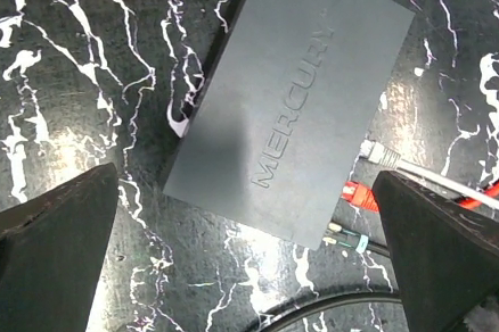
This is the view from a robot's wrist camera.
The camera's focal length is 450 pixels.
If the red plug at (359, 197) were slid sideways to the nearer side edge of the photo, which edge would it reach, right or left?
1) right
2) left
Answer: 1)
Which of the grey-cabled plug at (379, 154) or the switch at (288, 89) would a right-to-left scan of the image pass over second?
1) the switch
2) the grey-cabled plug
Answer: 1)
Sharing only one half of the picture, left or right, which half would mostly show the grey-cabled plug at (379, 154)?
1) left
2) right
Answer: 2)
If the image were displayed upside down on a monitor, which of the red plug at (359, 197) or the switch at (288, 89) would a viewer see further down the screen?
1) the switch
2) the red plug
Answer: 1)
